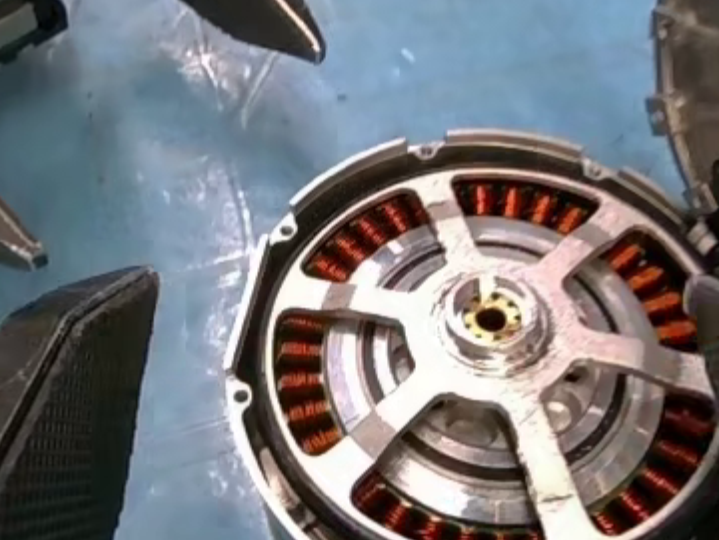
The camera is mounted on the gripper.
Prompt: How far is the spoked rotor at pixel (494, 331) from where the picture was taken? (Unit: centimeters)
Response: Roughly 14.0 centimeters.

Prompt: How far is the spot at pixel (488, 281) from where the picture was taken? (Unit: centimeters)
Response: Roughly 14.2 centimeters.

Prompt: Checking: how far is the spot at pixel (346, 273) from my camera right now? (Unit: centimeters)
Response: Roughly 15.1 centimeters.

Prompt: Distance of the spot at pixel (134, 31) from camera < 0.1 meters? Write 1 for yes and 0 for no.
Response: 0

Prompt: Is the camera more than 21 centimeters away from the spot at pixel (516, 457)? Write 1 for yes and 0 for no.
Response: 0

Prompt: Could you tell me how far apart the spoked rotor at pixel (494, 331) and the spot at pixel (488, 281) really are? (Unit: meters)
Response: Roughly 0.009 meters.

